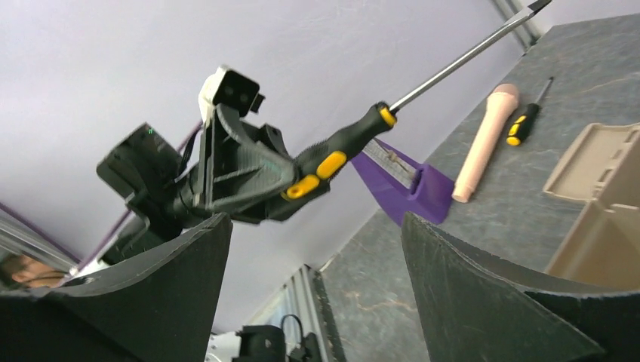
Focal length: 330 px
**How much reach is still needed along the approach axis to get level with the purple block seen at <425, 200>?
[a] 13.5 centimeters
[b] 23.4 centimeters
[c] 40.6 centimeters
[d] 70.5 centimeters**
b

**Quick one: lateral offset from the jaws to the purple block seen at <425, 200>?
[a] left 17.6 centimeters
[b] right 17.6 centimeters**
b

